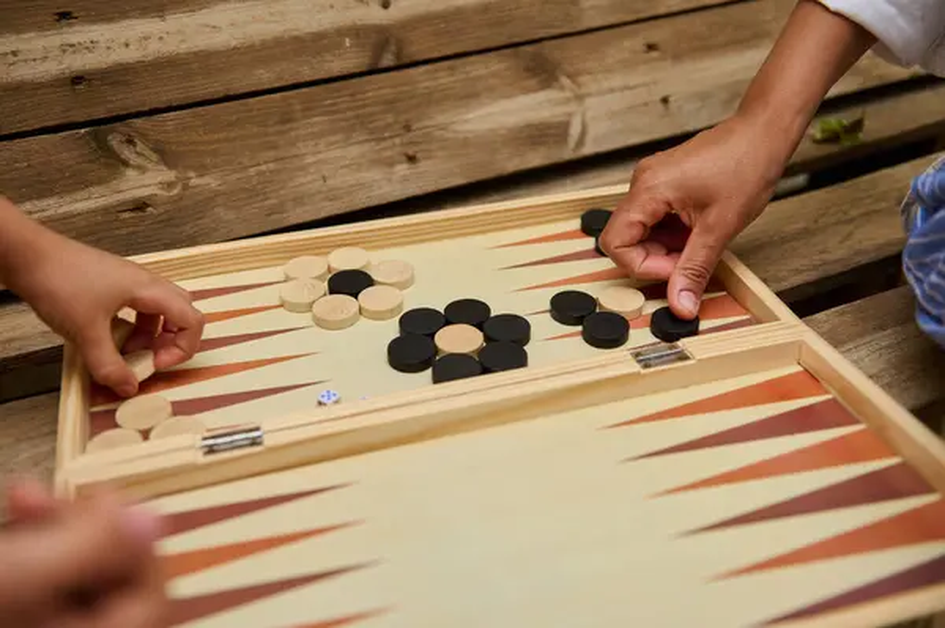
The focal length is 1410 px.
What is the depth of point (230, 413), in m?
0.648
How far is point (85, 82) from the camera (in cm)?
75.6
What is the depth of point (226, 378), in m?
0.668
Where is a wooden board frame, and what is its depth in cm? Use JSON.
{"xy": [370, 236], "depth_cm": 75.5}
